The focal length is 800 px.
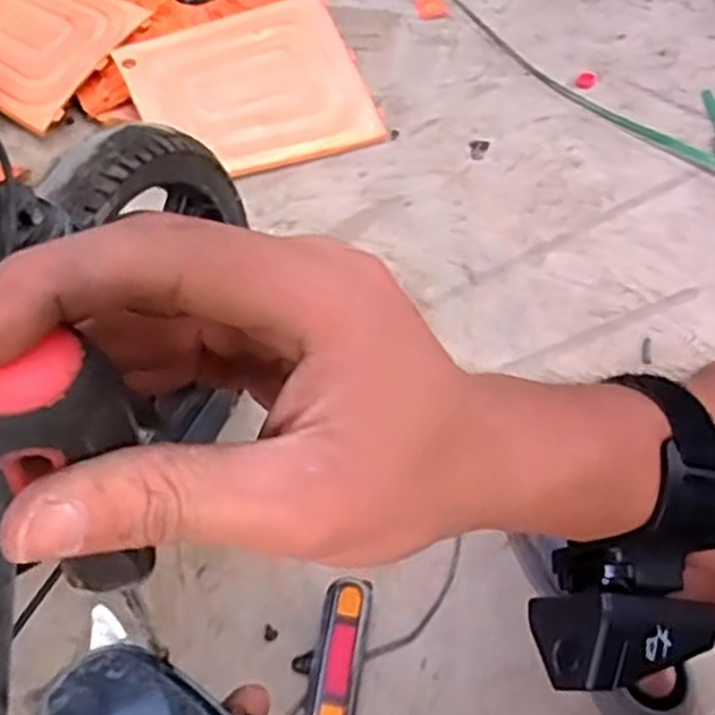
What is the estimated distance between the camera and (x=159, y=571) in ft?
2.66

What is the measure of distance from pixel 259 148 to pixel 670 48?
0.77 metres

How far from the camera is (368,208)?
1.15 metres

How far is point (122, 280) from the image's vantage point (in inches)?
6.15

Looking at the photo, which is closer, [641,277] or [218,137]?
[641,277]

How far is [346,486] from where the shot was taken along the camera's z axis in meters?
0.18

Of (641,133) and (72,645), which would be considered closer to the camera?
(72,645)

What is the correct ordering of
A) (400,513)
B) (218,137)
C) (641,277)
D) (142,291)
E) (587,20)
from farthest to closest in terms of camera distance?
1. (587,20)
2. (218,137)
3. (641,277)
4. (400,513)
5. (142,291)

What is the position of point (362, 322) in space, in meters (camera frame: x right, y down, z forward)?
(0.002, -0.008, 0.176)

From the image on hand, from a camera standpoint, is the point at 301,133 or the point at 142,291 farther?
the point at 301,133

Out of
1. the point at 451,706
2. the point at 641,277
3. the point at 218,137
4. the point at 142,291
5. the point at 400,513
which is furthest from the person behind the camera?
the point at 218,137

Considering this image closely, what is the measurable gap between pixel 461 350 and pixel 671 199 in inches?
17.75

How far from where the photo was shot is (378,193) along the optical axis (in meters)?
1.16

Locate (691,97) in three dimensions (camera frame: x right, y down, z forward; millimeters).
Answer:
(566, -443, 1281)

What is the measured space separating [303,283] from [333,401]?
2.9 cm

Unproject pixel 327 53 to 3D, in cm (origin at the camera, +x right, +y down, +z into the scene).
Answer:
(-4.3, -46.0, 120.7)

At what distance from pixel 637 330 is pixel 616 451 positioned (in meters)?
0.79

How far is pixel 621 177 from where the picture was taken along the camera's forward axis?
116.2 centimetres

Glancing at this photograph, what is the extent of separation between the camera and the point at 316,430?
185 mm

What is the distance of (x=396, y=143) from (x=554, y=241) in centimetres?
29.6

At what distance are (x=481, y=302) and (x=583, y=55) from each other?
628 millimetres

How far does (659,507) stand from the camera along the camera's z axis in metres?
0.25

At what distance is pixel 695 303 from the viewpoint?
1002 millimetres
